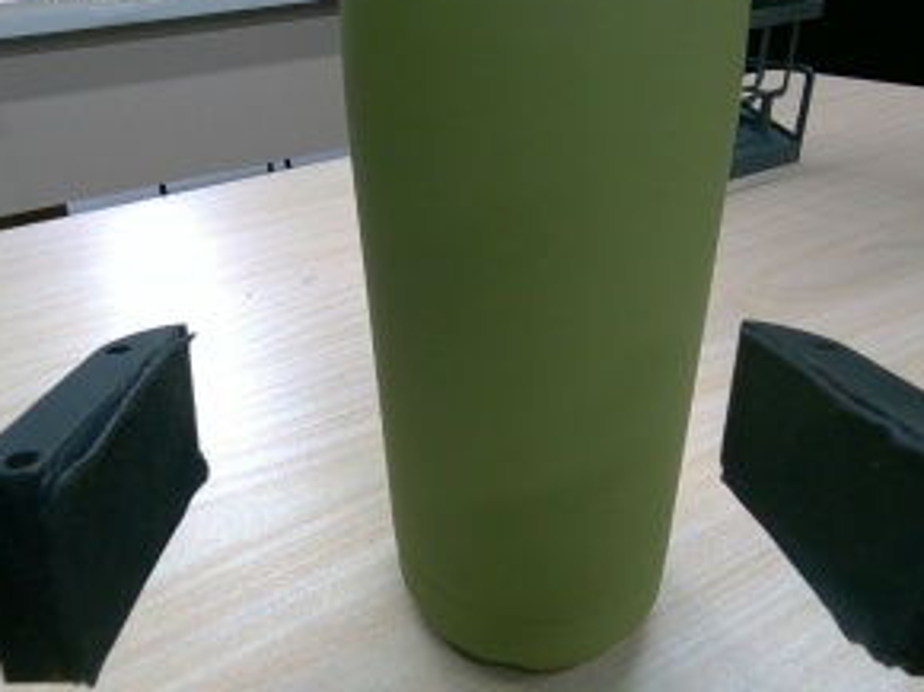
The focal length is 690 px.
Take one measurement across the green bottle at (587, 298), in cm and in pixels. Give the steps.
Real size: about 6.4 cm
Opposite edges: (371, 298), (705, 298)
Apparent size = 705 - 371 = 334 px
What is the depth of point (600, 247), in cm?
11.4
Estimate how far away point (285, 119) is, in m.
1.68
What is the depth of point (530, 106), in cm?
10.3
